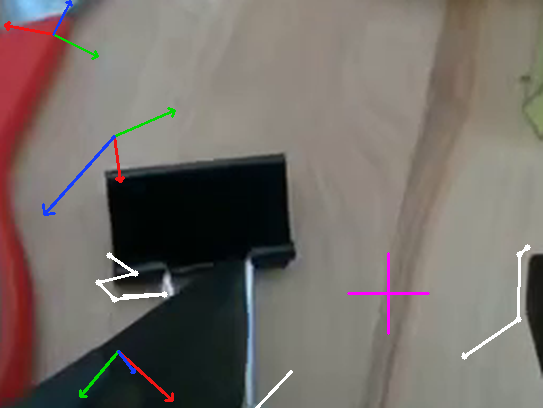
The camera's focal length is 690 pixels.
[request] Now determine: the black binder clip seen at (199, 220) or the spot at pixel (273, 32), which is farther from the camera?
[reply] the spot at pixel (273, 32)
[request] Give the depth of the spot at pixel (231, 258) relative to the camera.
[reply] 12.9 cm
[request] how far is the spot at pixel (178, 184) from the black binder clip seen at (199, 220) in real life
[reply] 0.8 cm
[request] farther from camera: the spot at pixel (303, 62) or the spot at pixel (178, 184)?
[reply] the spot at pixel (303, 62)
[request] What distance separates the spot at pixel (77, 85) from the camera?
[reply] 14.5 cm
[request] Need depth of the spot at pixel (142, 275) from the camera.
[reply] 12.7 cm
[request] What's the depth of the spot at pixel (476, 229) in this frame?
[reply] 14.2 cm
